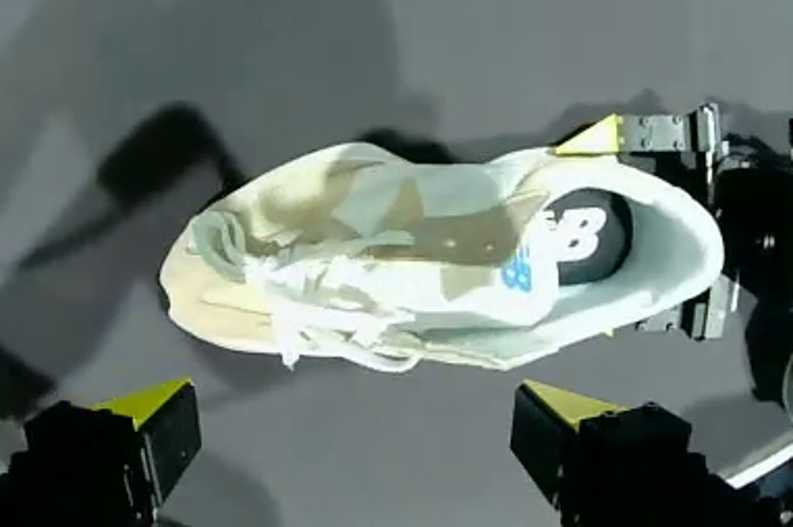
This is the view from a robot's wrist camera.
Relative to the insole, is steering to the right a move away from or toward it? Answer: Toward.
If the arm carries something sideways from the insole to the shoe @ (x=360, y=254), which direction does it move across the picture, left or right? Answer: Left.
